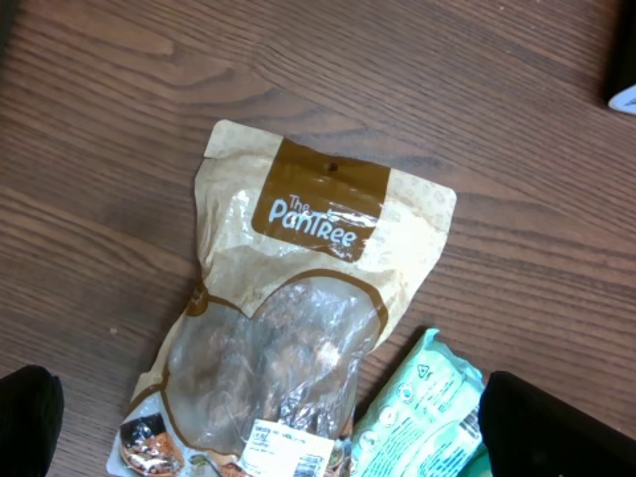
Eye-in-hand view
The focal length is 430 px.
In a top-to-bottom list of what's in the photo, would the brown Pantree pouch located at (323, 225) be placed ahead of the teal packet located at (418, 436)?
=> Yes.
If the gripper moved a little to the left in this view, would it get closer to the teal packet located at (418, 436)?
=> No.
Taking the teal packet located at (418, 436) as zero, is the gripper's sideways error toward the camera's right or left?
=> Left.
